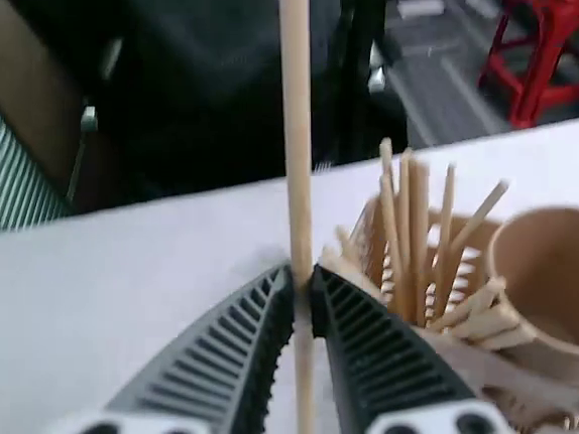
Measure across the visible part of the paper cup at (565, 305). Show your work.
Physical span ≈ 8.0 cm
Edges: (565, 208), (565, 382)
Span in the image = 382 − 208 = 174 px
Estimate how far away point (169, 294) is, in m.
0.410
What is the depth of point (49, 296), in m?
0.417
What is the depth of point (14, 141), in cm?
94.8
